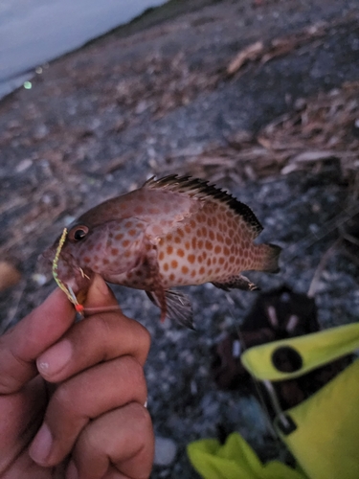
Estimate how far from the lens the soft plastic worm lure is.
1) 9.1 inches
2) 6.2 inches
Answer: 1
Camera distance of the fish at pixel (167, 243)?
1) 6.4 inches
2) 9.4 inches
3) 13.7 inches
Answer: 2
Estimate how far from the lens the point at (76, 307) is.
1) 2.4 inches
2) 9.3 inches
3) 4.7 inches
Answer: 2
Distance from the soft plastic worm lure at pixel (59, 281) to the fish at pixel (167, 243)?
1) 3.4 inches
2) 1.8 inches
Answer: 2
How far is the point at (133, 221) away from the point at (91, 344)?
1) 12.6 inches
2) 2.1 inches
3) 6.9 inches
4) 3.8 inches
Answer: 2
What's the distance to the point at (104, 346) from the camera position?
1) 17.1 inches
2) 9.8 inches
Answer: 2
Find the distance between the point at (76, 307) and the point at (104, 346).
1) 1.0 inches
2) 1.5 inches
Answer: 1
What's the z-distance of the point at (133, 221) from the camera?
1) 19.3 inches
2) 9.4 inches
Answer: 2
